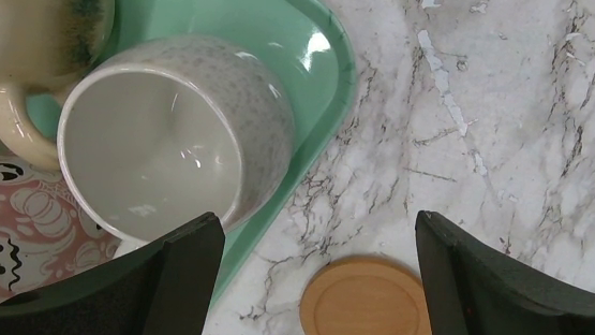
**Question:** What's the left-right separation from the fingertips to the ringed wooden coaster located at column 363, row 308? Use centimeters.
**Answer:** 2.4 cm to the right, more or less.

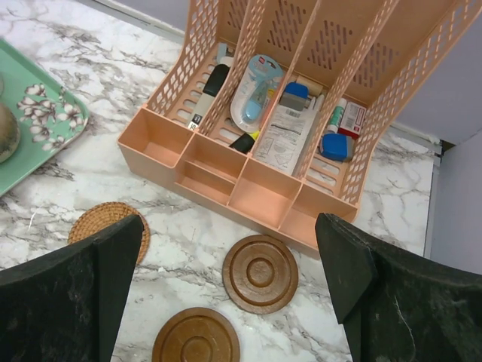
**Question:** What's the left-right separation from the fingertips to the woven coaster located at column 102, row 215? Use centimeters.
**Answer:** 19.0 cm to the left, more or less.

